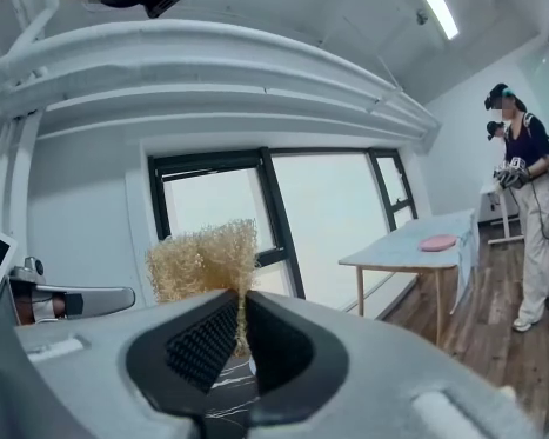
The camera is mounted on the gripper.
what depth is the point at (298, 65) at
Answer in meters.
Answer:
0.842 m
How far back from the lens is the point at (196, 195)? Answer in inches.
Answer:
48.0 in
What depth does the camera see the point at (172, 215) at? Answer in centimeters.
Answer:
112.3 cm
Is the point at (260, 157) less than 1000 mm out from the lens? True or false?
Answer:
False
